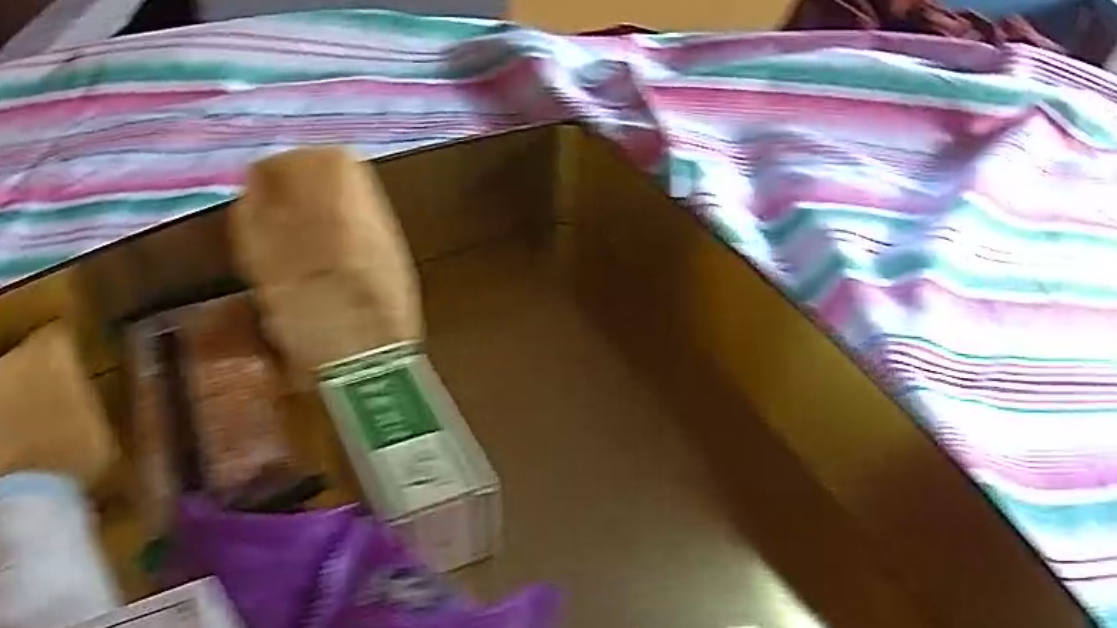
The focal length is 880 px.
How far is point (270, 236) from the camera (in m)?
0.255
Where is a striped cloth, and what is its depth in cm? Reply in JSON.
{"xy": [1090, 280], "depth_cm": 38.9}
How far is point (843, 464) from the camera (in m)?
0.266
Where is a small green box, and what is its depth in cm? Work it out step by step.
Location: (417, 460)
Edges: (361, 489), (466, 427)
Apparent size = sqrt((466 - 361)**2 + (489 - 427)**2) = 122 px
Real size ~ 3.6 cm
Distance = focal length * real size / apparent size = 880 * 3.6 / 122 = 26.0 cm
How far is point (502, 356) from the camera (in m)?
0.320
